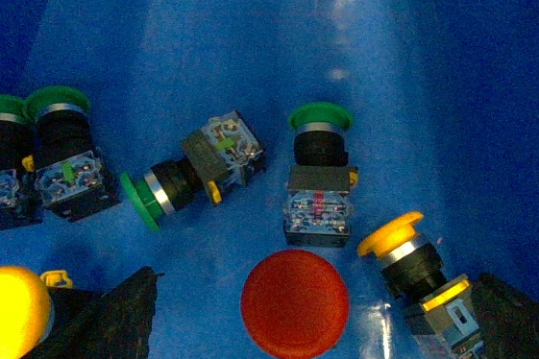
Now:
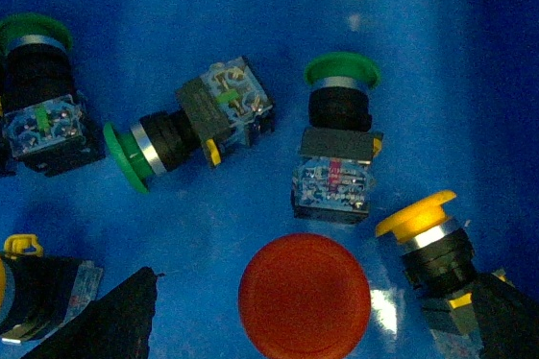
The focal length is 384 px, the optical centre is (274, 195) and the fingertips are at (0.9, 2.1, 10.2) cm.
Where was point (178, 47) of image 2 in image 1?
[180, 106]
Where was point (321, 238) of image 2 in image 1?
[309, 253]
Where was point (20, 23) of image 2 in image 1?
[48, 94]
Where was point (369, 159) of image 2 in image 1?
[347, 190]
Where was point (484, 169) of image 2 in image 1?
[450, 194]
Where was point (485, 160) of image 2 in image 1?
[450, 186]
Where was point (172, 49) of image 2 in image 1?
[175, 108]
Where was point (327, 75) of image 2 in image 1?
[307, 121]
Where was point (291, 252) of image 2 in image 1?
[283, 264]
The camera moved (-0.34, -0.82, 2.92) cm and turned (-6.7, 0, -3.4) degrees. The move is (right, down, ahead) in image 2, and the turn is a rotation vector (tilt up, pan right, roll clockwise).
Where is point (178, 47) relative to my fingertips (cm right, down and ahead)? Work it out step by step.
Match in image 1: (180, 106)
Lens distortion: small
Without the rotation = (180, 106) rotated by (6.7, 0, 3.4) degrees = (184, 51)
Shift in x = 184 - 178 = 6 px, too small to triangulate
Depth by eye: about 22.7 cm
Right of the camera = (x - centre x) * depth / focal length = (178 - 274) * 22.7 / 384 = -5.7 cm
Down from the camera = (y - centre y) * depth / focal length = (47 - 195) * 22.7 / 384 = -8.7 cm
From the fingertips = (right, down, depth) - fingertips = (-5.7, -8.7, 22.7) - (0.9, 2.1, 10.2) = (-6.6, -10.8, 12.5) cm
Between the fingers? no
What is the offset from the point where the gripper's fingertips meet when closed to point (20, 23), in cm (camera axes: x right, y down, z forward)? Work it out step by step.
Match in image 1: (48, 94)
Lens distortion: small
Without the rotation = (48, 94) rotated by (6.7, 0, 3.4) degrees = (47, 30)
Shift in x = 47 - 20 = 27 px
Pixels from centre = 47 - 274 = -227 px
Depth = (focal length * move right - pixels from centre * move ahead) / shift = (384 * (-0.34) - (-227) * 2.92) / 27 = (-130.56 - (-662.84)) / 27 = 532.28 / 27 = 19.7 cm
Right of the camera: about -13.2 cm
Down from the camera: about -9.0 cm
From the fingertips = (right, down, depth) - fingertips = (-13.2, -9.0, 19.7) - (0.9, 2.1, 10.2) = (-14.1, -11.1, 9.5) cm
Between the fingers? no
